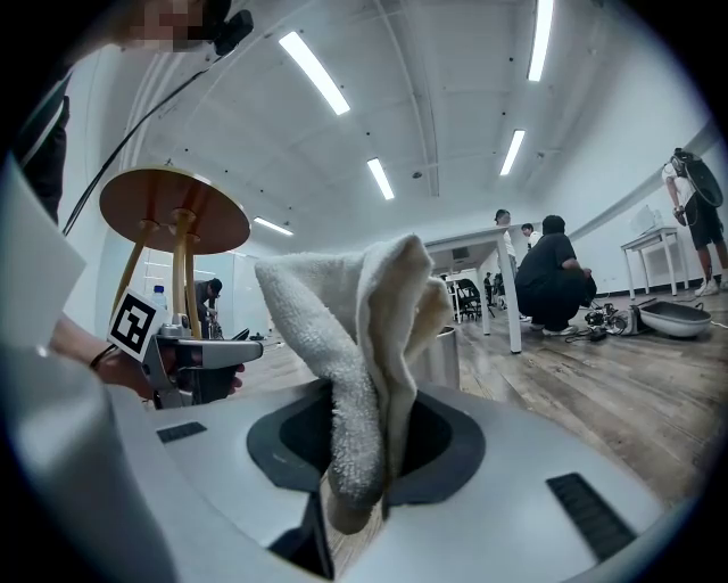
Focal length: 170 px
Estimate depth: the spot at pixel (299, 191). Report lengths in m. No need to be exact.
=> 4.05
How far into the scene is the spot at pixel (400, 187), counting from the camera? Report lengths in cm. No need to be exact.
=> 413
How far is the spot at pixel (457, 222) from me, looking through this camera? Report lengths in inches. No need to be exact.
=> 160
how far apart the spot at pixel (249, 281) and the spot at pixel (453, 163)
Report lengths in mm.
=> 6099
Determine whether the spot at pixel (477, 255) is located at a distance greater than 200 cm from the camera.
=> no
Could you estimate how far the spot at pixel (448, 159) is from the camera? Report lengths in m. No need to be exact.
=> 3.03
